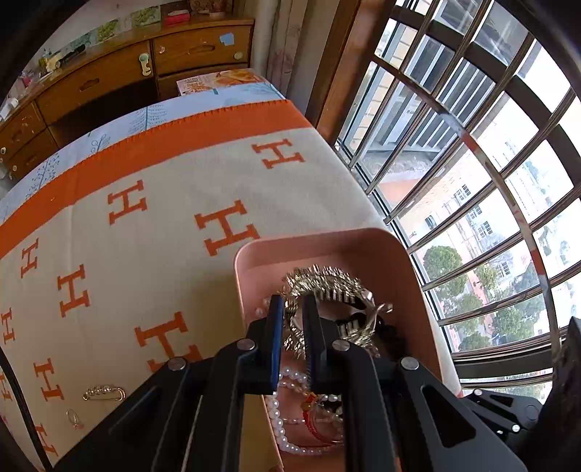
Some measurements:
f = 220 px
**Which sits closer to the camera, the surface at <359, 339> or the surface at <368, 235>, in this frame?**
surface at <359, 339>

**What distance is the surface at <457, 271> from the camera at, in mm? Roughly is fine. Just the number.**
426

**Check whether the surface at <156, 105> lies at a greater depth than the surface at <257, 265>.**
yes

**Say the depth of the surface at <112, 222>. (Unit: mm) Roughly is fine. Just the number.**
169

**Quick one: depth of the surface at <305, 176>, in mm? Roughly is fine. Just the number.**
227

